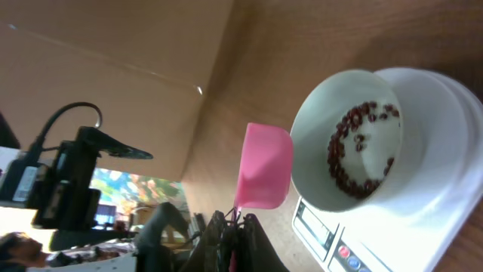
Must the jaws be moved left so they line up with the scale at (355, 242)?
Nope.

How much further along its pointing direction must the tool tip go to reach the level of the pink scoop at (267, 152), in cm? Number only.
2.1

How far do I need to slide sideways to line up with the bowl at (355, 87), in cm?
right: 10.3

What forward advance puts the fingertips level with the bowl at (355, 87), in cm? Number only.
14.7

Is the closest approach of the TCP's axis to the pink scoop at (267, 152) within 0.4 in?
Nope.

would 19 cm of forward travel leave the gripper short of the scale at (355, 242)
Nope.

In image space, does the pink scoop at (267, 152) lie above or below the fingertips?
Above.

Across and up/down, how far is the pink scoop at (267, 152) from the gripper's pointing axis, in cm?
right: 1.2 and up: 2.1

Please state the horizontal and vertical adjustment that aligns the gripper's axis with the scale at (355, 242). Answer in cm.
right: 11.2 and down: 12.1

